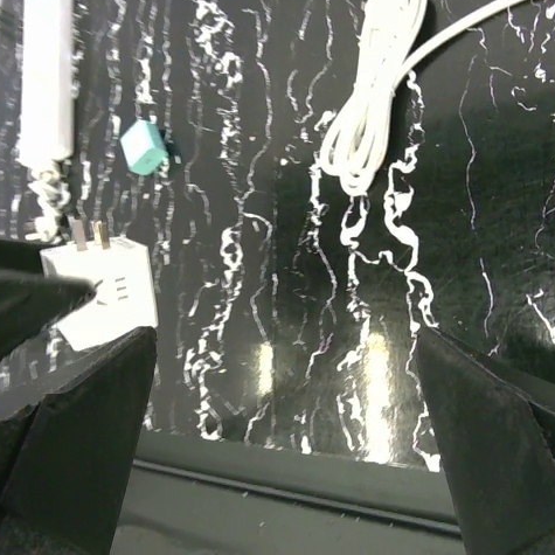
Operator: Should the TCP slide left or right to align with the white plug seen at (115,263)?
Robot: left
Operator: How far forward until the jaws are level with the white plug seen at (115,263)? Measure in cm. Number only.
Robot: 12
